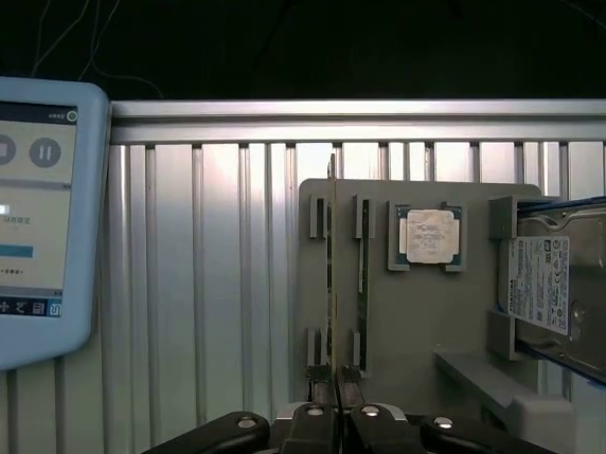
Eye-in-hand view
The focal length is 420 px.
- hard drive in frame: yes
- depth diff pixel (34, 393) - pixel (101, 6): -87.4 cm
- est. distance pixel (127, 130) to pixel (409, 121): 24.2 cm
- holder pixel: (416, 329)
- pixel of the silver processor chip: (429, 236)
